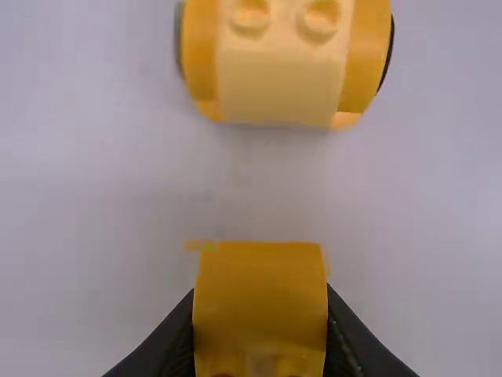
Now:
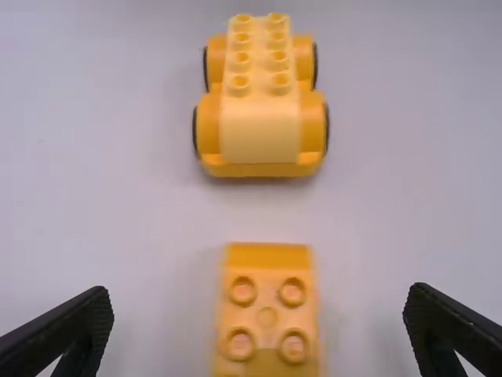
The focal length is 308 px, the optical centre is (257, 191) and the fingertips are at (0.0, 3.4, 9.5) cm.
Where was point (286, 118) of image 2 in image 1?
[325, 74]
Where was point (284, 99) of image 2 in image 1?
[326, 46]
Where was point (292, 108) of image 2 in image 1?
[338, 61]
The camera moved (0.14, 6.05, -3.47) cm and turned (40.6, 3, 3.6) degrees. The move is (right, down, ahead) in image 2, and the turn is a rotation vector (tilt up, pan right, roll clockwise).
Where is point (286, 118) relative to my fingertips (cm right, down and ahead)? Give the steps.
Match in image 1: (325, 74)
Lens distortion: small
Corrected for the turn = (325, 74) rotated by (-40.6, -3, -3.6) degrees = (307, 298)
Parallax in y = 298 - 118 = 180 px
Pixels from centre = 298 - 191 = 107 px
Depth = (focal length * move down - pixels from centre * move ahead) / parallax = (308 * 6.05 - 107 * (-3.47)) / 180 = (1863.4 - (-371.29)) / 180 = 2234.69 / 180 = 12.4 cm
Right of the camera = (x - centre x) * depth / focal length = (286 - 257) * 12.4 / 308 = 1.2 cm
Down from the camera = (y - centre y) * depth / focal length = (118 - 191) * 12.4 / 308 = -2.9 cm
Offset = (right, down, depth) - fingertips = (1.2, -2.9, 12.4) - (0.0, 3.4, 9.5) = (1.2, -6.3, 2.9) cm
Is that point where the fingertips would close? no
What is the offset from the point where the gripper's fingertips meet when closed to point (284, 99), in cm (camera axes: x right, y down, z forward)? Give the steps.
Match in image 1: (326, 46)
Lens distortion: small
Corrected for the turn = (326, 46) rotated by (-40.6, -3, -3.6) degrees = (303, 273)
Parallax in y = 273 - 99 = 174 px
Pixels from centre = 273 - 191 = 82 px
Depth = (focal length * move down - pixels from centre * move ahead) / parallax = (308 * 6.05 - 82 * (-3.47)) / 174 = (1863.4 - (-284.54)) / 174 = 2147.94 / 174 = 12.3 cm
Right of the camera = (x - centre x) * depth / focal length = (284 - 257) * 12.3 / 308 = 1.1 cm
Down from the camera = (y - centre y) * depth / focal length = (99 - 191) * 12.3 / 308 = -3.7 cm
Offset = (right, down, depth) - fingertips = (1.1, -3.7, 12.3) - (0.0, 3.4, 9.5) = (1.1, -7.1, 2.8) cm
Is that point where the fingertips would close? no
